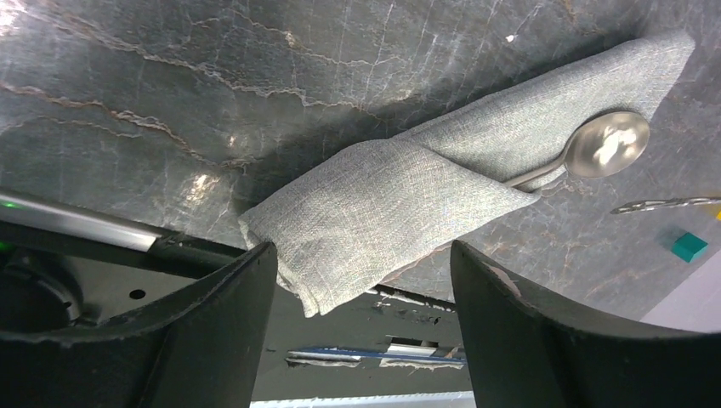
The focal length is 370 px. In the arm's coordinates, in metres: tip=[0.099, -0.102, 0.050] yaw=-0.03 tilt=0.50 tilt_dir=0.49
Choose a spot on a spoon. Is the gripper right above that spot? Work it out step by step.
Spoon: pixel (607, 144)
Where the gripper would land: (340, 219)
Gap right in the picture: about 0.181 m
Gap up in the picture: about -0.003 m
Picture right, in the arm's axes = (cos(yaw), sin(yaw)) = (cos(-0.03), sin(-0.03)) = (1.000, -0.030)
Picture up, in the arm's axes = (-sin(yaw), cos(yaw)) = (0.030, 1.000)
Move = gap right * picture right + gap up * picture up = 0.181 * (1.000, -0.030) + (-0.003) * (0.030, 1.000) = (0.181, -0.008) m
Goal = tip + move = (0.099, -0.102) + (0.181, -0.008) = (0.280, -0.110) m
Length of the move = sqrt(0.181^2 + (-0.008)^2) = 0.181 m
Lined up (within 0.02 m)? 0.181 >= 0.02, so no
